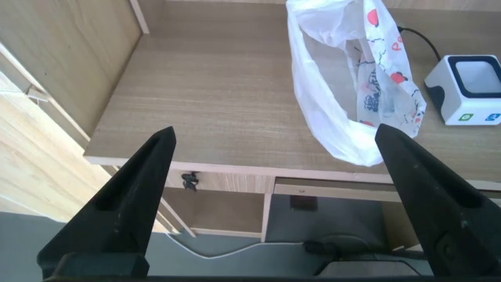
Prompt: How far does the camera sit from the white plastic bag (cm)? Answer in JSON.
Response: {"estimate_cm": 51.5}

